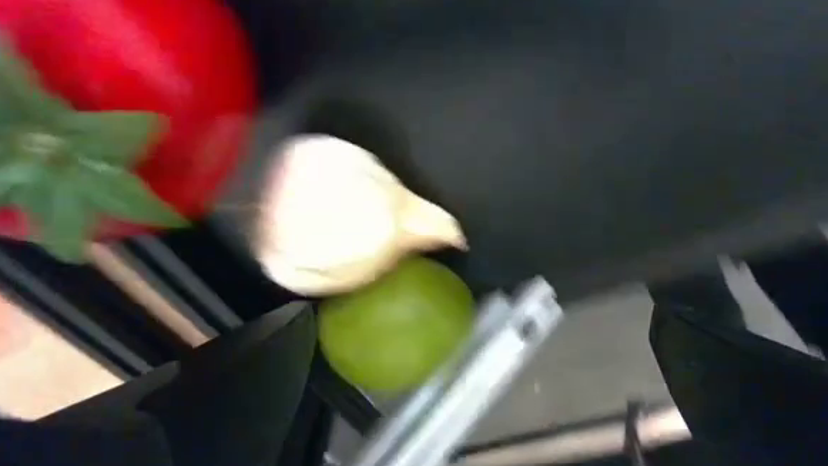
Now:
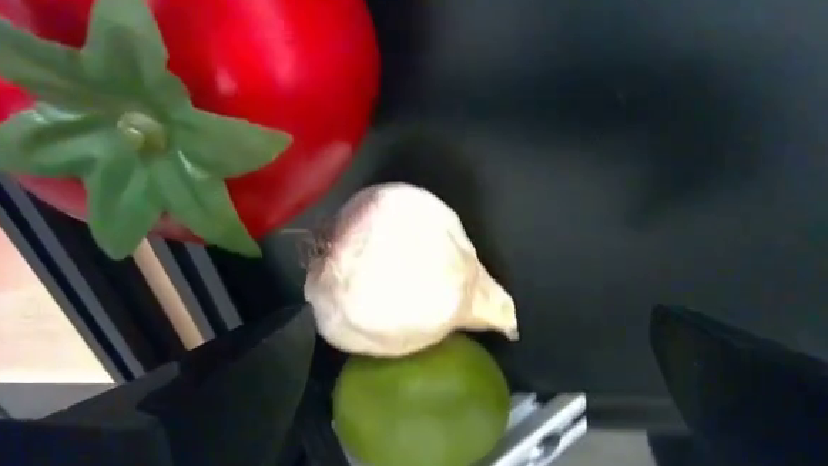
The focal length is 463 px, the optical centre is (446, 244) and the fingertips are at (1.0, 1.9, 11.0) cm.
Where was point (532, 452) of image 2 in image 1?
[514, 343]
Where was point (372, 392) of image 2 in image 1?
[347, 323]
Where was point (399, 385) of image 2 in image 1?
[370, 311]
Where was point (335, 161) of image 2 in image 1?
[228, 130]
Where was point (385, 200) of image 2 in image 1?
[295, 154]
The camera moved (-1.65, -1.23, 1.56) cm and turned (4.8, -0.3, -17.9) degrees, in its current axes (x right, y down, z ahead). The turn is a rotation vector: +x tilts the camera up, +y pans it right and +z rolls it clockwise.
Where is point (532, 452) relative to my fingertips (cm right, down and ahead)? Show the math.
Match in image 1: (514, 343)
Lens distortion: small
Corrected for the turn = (514, 343) rotated by (-4.8, 0.3, 17.9) degrees = (477, 401)
Shift in x = 477 - 532 = -55 px
Pixels from centre = 477 - 446 = 31 px
Depth = (focal length * move right - pixels from centre * move ahead) / shift = (463 * (-1.65) - 31 * 1.56) / (-55) = (-763.95 - 48.36) / (-55) = -812.31 / (-55) = 14.8 cm
Right of the camera = (x - centre x) * depth / focal length = (532 - 446) * 14.8 / 463 = 2.7 cm
Down from the camera = (y - centre y) * depth / focal length = (452 - 244) * 14.8 / 463 = 6.6 cm
Offset = (right, down, depth) - fingertips = (2.7, 6.6, 14.8) - (1.0, 1.9, 11.0) = (1.7, 4.7, 3.8) cm
Between the fingers? no
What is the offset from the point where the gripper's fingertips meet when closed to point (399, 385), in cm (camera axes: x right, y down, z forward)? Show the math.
Match in image 1: (370, 311)
Lens distortion: small
Corrected for the turn = (370, 311) rotated by (-4.8, 0.3, 17.9) degrees = (348, 324)
Shift in y = 324 - 385 = -61 px
Pixels from centre = 324 - 244 = 80 px
Depth = (focal length * move down - pixels from centre * move ahead) / shift = (463 * (-1.23) - 80 * 1.56) / (-61) = (-569.49 - 124.8) / (-61) = -694.29 / (-61) = 11.4 cm
Right of the camera = (x - centre x) * depth / focal length = (399 - 446) * 11.4 / 463 = -1.2 cm
Down from the camera = (y - centre y) * depth / focal length = (385 - 244) * 11.4 / 463 = 3.5 cm
Offset = (right, down, depth) - fingertips = (-1.2, 3.5, 11.4) - (1.0, 1.9, 11.0) = (-2.2, 1.6, 0.4) cm
Between the fingers? maybe
